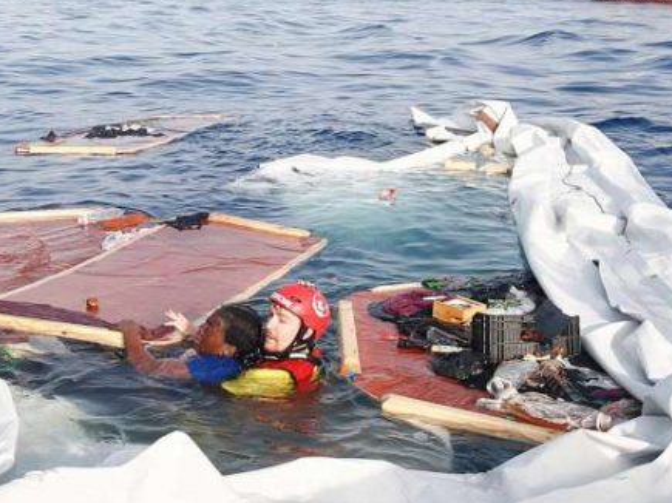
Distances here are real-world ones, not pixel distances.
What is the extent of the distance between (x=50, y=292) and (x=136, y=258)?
4.37ft

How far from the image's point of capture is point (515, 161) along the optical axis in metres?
14.6

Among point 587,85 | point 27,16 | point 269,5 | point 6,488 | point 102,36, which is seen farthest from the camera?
point 269,5

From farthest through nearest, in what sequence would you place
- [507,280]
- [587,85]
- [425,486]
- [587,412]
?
1. [587,85]
2. [507,280]
3. [587,412]
4. [425,486]

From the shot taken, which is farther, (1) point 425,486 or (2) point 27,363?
(2) point 27,363

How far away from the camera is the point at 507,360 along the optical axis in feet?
23.9

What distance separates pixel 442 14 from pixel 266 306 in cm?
6050

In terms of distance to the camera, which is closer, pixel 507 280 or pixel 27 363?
pixel 27 363

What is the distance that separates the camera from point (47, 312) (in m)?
8.50

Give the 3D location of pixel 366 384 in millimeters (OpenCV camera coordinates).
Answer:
(239, 1025, 7197)

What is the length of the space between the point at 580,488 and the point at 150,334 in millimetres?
4357

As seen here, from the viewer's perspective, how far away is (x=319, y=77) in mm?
28886

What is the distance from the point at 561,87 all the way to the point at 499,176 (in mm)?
12829

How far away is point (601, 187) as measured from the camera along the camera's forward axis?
1160 centimetres

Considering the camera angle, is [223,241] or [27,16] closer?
[223,241]

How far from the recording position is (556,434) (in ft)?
20.5

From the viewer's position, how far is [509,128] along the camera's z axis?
628 inches

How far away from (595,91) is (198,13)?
43.2 metres

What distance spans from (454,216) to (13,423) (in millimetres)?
7782

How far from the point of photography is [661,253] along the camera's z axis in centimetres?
888

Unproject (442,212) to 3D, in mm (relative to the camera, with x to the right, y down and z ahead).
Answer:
(1450, -535, 12700)

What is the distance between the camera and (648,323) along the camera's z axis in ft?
22.9

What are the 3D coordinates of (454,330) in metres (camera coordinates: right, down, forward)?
(1.01, 0.68, 7.94)
